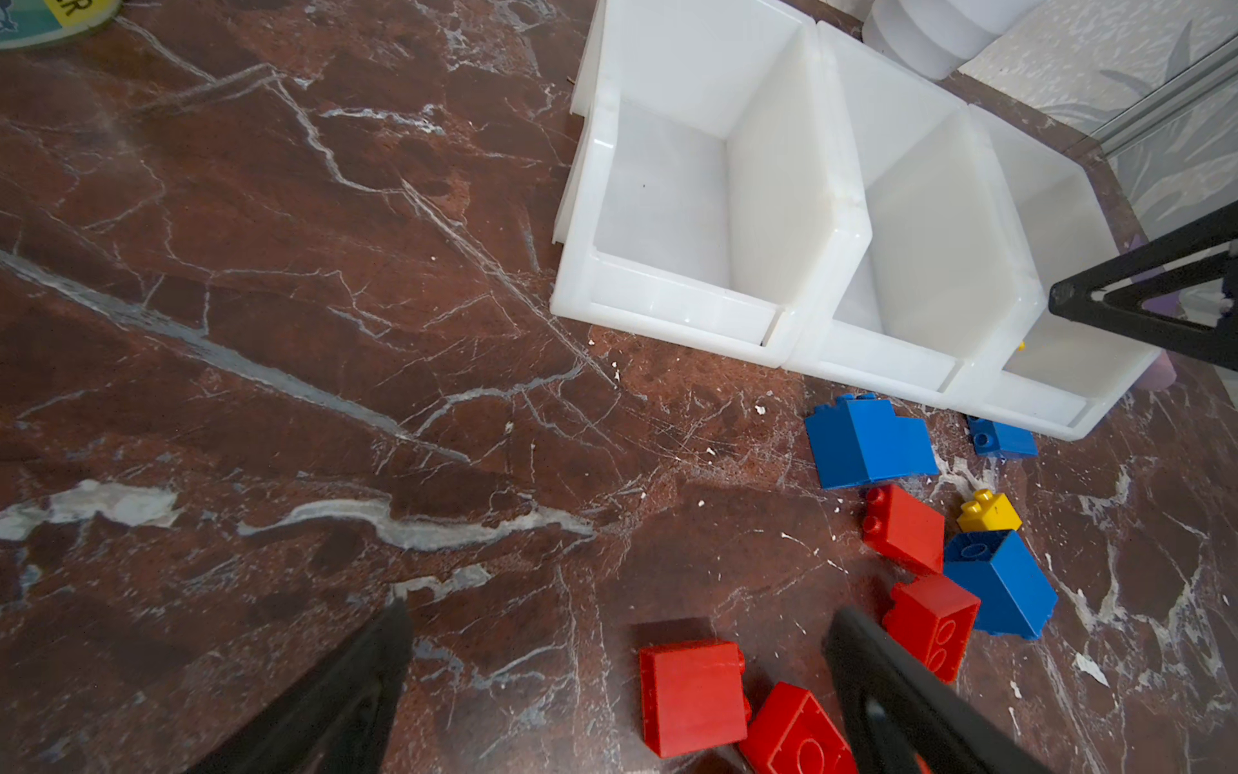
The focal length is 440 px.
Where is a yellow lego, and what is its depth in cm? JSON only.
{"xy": [990, 514], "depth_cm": 26.0}
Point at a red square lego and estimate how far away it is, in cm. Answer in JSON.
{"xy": [694, 705], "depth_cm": 16.8}
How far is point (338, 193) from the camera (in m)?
0.201
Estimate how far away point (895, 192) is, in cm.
30.9
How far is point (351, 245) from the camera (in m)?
0.195
